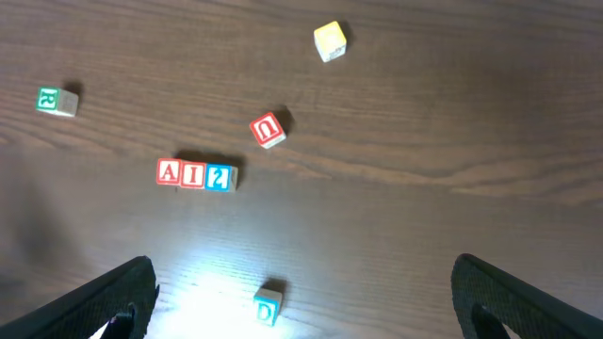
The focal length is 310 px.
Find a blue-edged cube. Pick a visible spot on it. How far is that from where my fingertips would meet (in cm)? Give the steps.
Where the fingertips would meet: pixel (298, 280), depth ≈ 9.5 cm
Blue-edged cube: pixel (267, 298), depth ≈ 34.3 cm
Ahead = object depth - fingertip depth = 34.3 - 9.5 = 24.8 cm
Right of the fingertips ≈ -3.5 cm
Down from the fingertips ≈ 11.2 cm
Straight-line distance = sqrt(ahead^2 + right^2 + down^2) = sqrt(24.8^2 + (-3.5)^2 + 11.2^2) = 27.4 cm
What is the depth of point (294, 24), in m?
0.39
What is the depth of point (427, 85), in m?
0.37
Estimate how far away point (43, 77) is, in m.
0.42
